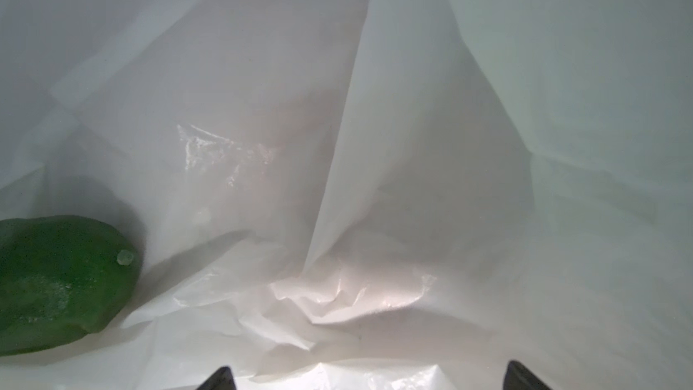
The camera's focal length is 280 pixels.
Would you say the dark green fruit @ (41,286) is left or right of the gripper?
left
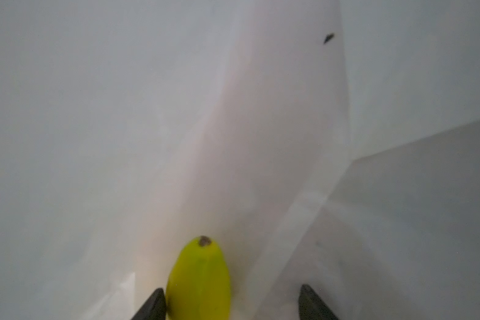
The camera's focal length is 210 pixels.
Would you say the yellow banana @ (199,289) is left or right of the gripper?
left
